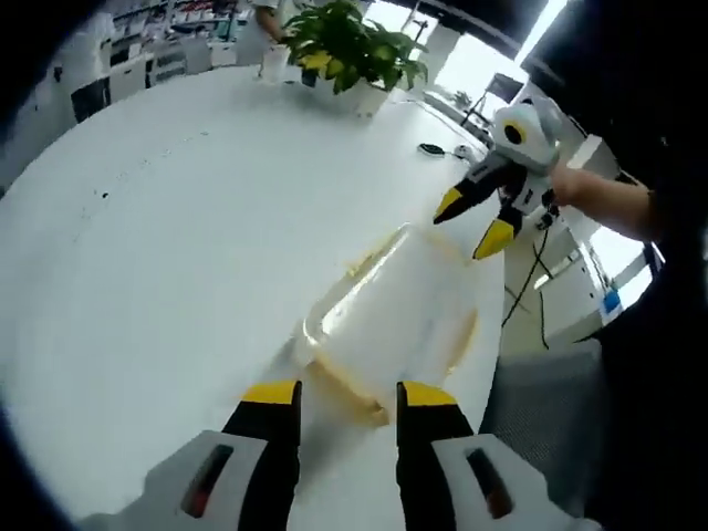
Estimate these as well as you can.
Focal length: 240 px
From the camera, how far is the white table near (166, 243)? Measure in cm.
19
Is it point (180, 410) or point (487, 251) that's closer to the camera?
point (180, 410)
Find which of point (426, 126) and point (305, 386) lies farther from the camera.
point (426, 126)
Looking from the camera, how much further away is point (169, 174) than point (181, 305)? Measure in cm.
7
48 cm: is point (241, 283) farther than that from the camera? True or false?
False.
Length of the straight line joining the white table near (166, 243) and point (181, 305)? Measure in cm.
8
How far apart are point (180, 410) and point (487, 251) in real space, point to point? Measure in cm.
31
